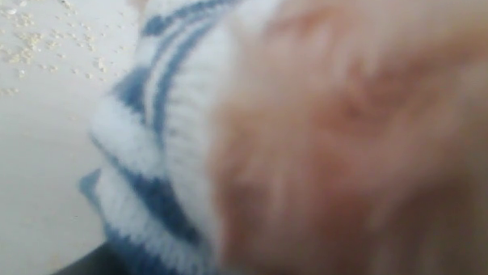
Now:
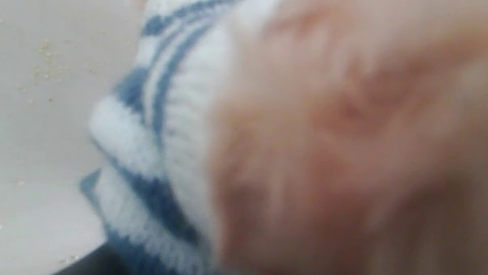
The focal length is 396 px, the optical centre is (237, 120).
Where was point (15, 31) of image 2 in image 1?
[24, 257]
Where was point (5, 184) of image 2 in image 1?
out of view
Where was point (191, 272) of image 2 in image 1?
moved
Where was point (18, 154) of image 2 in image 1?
out of view
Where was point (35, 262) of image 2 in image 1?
out of view
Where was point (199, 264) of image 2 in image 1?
moved
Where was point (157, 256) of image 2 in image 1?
moved
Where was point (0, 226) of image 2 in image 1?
out of view
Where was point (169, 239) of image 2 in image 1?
moved
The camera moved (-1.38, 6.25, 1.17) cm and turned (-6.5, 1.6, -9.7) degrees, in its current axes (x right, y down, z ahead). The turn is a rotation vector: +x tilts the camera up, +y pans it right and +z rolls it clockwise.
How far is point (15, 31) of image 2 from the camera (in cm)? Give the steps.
In image 1: (24, 257)
Lens distortion: small
With the camera's turn undone = (24, 257) rotated by (6.5, -1.6, 9.7) degrees = (-1, 173)
Shift in y = 173 - 31 = 142 px
Pixels from centre = 173 - 120 = 53 px
Depth = (focal length * move down - pixels from centre * move ahead) / shift = (396 * 6.25 - 53 * 1.17) / 142 = (2475 - 62.01) / 142 = 2412.99 / 142 = 17.0 cm
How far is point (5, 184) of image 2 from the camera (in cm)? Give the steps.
In image 1: out of view, so can't triangulate
Estimated depth: about 17.0 cm
